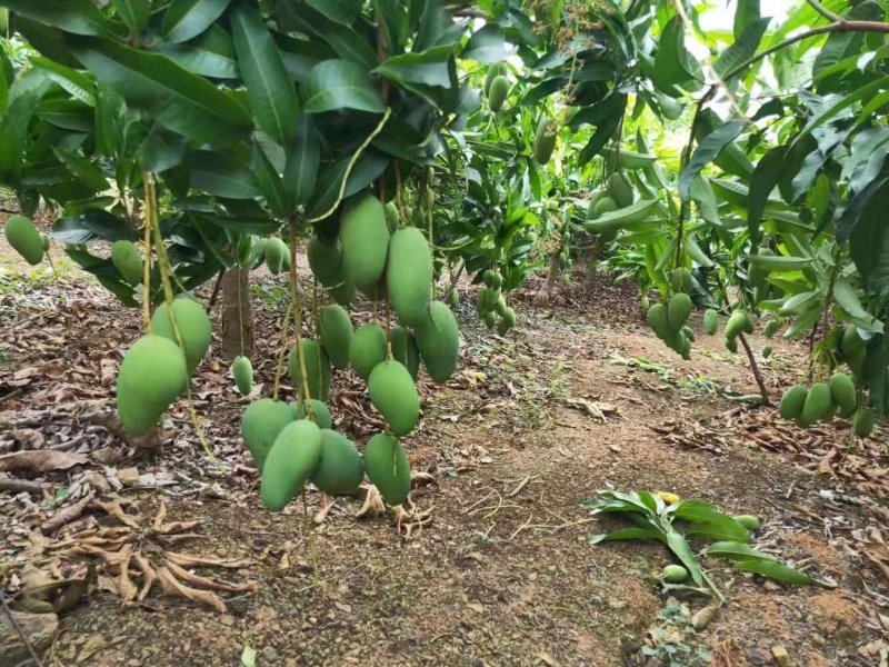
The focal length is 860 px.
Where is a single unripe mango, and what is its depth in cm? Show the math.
Position in the image: (149, 381)
Endpoints: (130, 431), (166, 338)
Size in pixels = sqrt((166 - 130)**2 + (431 - 338)**2) = 100 px
Actual size ~ 10.7 cm
Depth = focal length * actual size / size in pixels = 860 * 10.7 / 100 = 92.0 cm
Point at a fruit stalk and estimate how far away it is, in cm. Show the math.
Position in the image: (169, 300)
Endpoints: (142, 173), (220, 469)
Size in pixels = sqrt((220 - 142)**2 + (469 - 173)**2) = 306 px
Actual size ~ 32.8 cm
Depth = focal length * actual size / size in pixels = 860 * 32.8 / 306 = 92.2 cm
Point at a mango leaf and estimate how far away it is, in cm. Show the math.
Position in the image: (162, 89)
Endpoints: (71, 40), (242, 131)
Size in pixels = sqrt((242 - 71)**2 + (131 - 40)**2) = 194 px
Actual size ~ 20.3 cm
Depth = focal length * actual size / size in pixels = 860 * 20.3 / 194 = 90.0 cm
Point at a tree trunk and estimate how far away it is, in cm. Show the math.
Position in the image: (237, 315)
Endpoints: (236, 269), (237, 355)
Size in pixels = sqrt((237 - 236)**2 + (355 - 269)**2) = 86 px
Actual size ~ 34.7 cm
Depth = focal length * actual size / size in pixels = 860 * 34.7 / 86 = 347.0 cm
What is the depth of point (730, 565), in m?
2.473
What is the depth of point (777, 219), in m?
1.993
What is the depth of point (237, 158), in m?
1.024
